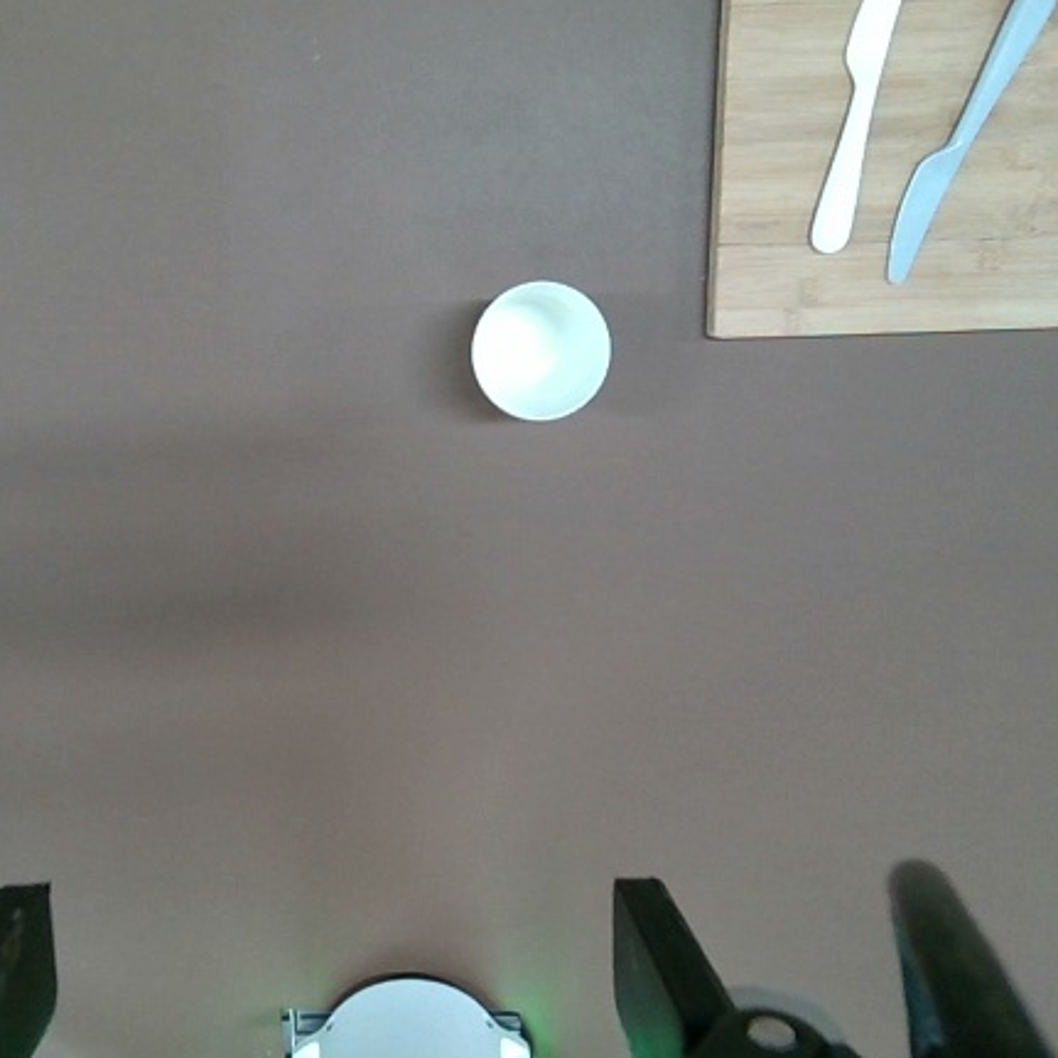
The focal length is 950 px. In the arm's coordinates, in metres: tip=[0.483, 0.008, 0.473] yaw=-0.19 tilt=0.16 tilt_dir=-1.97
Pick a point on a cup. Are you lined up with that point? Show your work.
Cup: pixel (541, 342)
Going straight down, the gripper lands at: (395, 445)
Error right in the picture: about 0.088 m
Error up in the picture: about 0.068 m
Picture right, in the arm's axes = (cos(yaw), sin(yaw)) = (cos(-0.19), sin(-0.19)) = (0.982, -0.189)
Picture up, in the arm's axes = (-sin(yaw), cos(yaw)) = (0.189, 0.982)
Move = error right * picture right + error up * picture up = 0.088 * (0.982, -0.189) + 0.068 * (0.189, 0.982) = (0.099, 0.050) m
New position = tip + move = (0.483, 0.008) + (0.099, 0.050) = (0.582, 0.058) m
Distance to move = sqrt(0.099^2 + 0.050^2) = 0.111 m
Lined up (within 0.02 m)? 0.111 >= 0.02, so no
